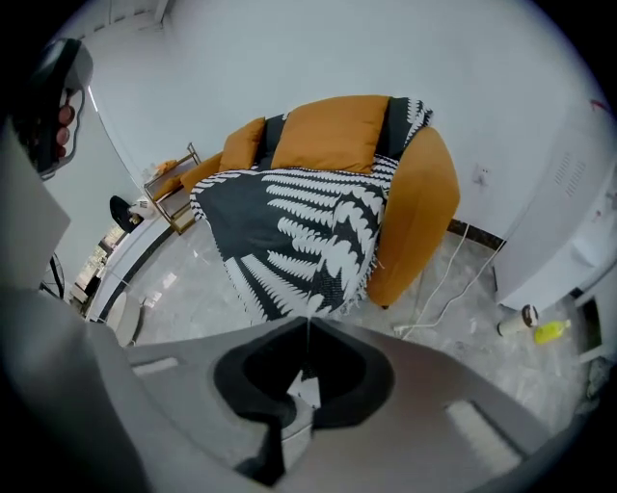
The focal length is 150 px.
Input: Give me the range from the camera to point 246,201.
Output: 559 mm
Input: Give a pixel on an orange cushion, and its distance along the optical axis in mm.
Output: 334,134, 454 mm
